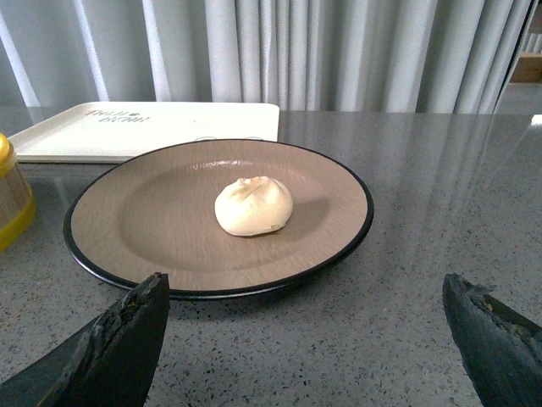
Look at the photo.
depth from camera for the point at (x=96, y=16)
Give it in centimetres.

Around 59 cm

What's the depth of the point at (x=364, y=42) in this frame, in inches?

Around 23 in

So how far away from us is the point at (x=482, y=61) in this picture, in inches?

Around 23 in

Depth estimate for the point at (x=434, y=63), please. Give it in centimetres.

Around 62 cm

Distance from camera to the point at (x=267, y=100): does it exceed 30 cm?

Yes

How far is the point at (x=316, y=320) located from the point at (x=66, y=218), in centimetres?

Around 18 cm

